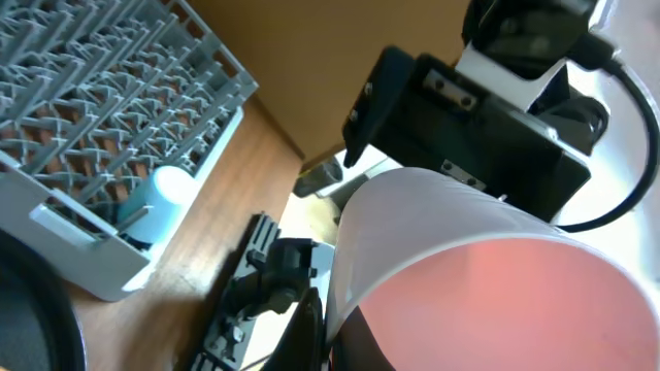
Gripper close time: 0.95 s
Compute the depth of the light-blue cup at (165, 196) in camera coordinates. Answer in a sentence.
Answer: It's about 0.390 m away.
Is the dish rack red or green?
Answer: Grey
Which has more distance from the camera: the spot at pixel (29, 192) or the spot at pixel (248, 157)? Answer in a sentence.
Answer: It would be the spot at pixel (248, 157).
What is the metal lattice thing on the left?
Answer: A dish rack
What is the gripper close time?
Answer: 0.95 s
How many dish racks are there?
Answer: One
